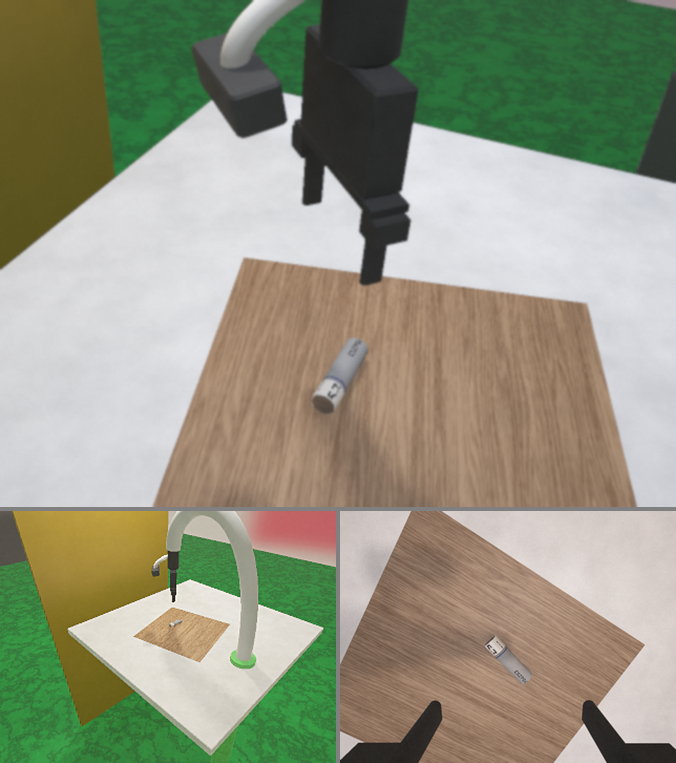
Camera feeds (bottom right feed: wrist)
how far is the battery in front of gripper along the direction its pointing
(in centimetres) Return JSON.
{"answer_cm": 11.6}
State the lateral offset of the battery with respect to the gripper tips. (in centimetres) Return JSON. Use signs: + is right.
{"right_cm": -0.3}
